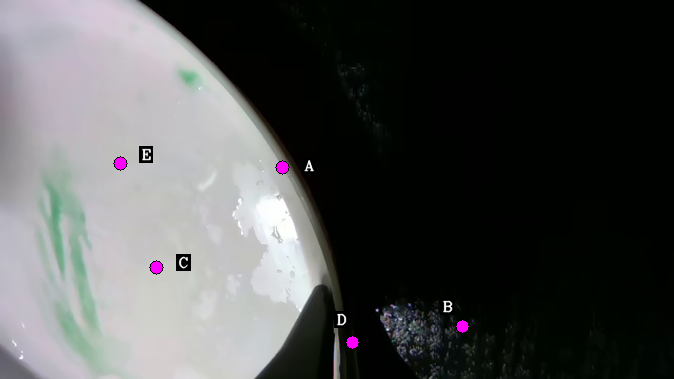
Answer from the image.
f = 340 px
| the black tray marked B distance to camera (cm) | 9.1 |
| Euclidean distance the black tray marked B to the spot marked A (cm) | 6.3 |
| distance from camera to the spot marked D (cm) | 7.1 |
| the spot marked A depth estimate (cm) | 8.6 |
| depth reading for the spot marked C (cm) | 10.8 |
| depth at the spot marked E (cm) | 10.0 |
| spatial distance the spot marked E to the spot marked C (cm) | 3.4 |
